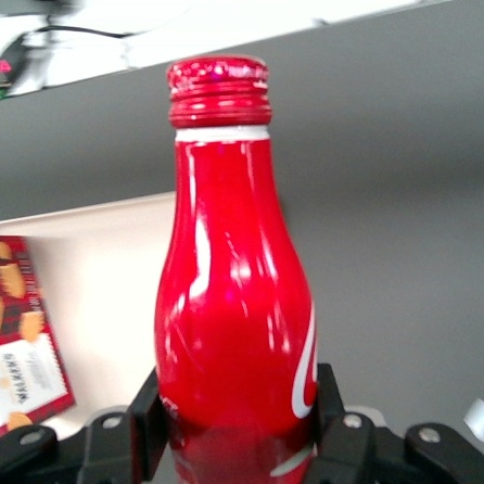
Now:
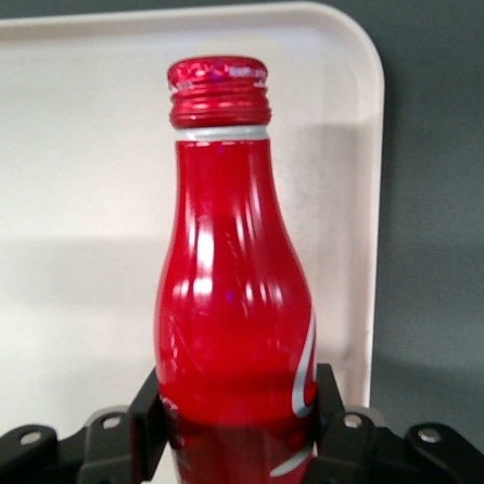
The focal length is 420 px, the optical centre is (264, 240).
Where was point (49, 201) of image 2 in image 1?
[145, 276]
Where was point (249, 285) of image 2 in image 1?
moved
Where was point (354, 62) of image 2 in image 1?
hidden
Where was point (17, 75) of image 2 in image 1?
[127, 223]
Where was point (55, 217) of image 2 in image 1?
[149, 283]
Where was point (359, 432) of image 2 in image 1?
on the gripper
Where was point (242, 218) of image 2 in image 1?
moved
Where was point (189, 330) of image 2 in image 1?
moved
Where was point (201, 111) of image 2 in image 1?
moved
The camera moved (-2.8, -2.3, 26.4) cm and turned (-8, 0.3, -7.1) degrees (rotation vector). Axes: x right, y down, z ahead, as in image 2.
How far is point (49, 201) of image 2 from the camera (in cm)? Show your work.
Same point in image 1: (145, 276)
Lens distortion: small
With the camera's turn undone = (145, 276) rotated by (8, -0.3, 7.1) degrees = (143, 202)
Disparity in x = 143 − 49 = 94 px
Pixels from centre = 143 − 264 = -121 px
Depth = (focal length × move right − pixels from centre × move ahead) ÷ disparity = (420 × (-2.8) − (-121) × 26.4) ÷ 94 = (-1176 − (-3194.4)) ÷ 94 = 2018.4 ÷ 94 = 21.5 cm
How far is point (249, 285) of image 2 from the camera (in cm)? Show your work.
Same point in image 1: it moved, so can't triangulate
Depth by eye ≈ 10.9 cm
